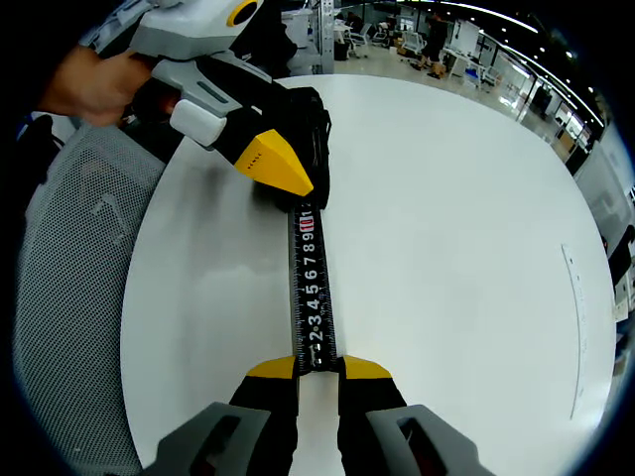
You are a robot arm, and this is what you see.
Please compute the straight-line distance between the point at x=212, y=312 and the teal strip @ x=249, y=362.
not in frame

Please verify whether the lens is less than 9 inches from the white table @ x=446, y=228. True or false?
true

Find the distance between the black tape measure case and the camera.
approx. 5.1 inches

